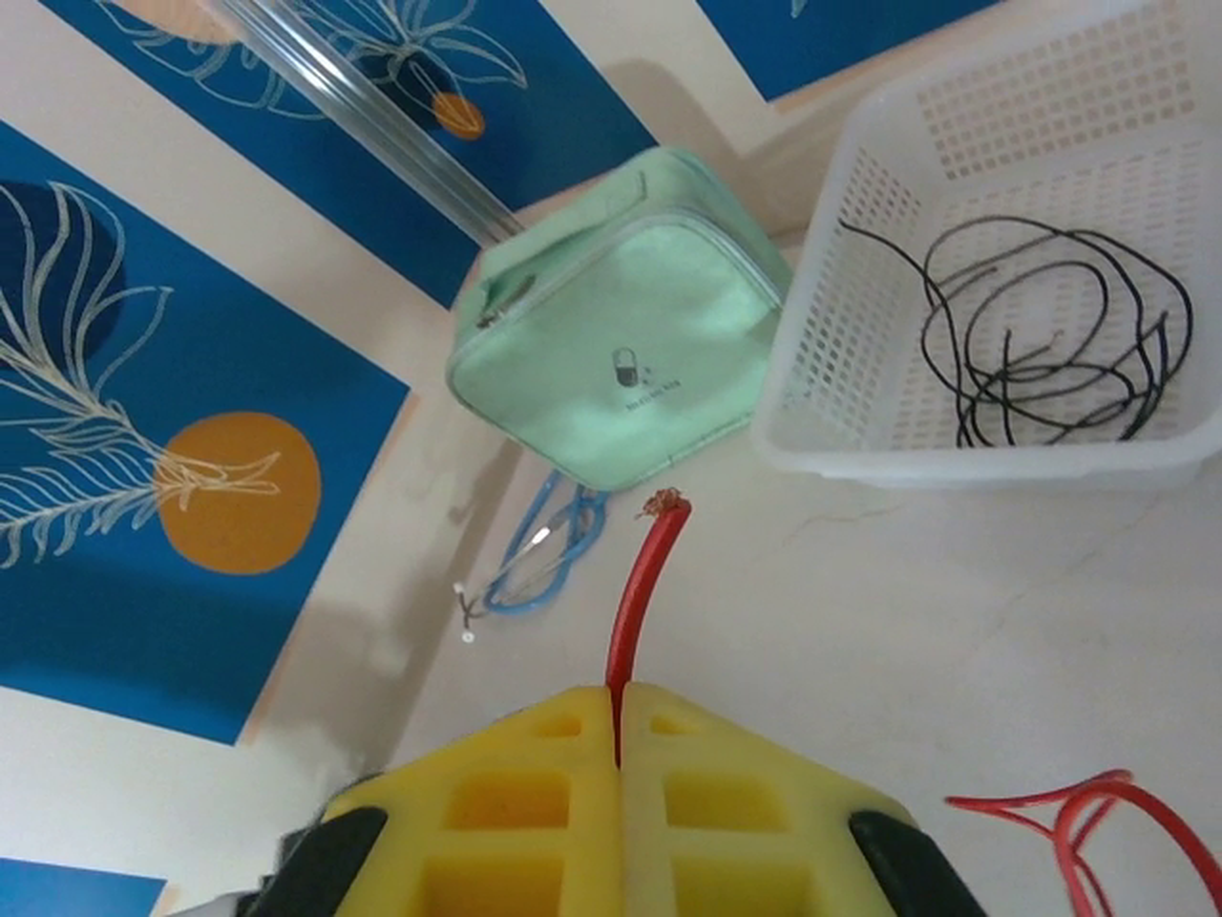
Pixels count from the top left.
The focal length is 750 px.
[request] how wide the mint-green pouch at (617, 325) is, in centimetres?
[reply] 26.3 cm
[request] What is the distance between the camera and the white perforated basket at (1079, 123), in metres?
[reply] 0.538 m
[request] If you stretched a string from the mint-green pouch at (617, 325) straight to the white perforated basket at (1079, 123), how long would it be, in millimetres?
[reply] 364 mm
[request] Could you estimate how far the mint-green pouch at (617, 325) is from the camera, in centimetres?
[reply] 56.2 cm
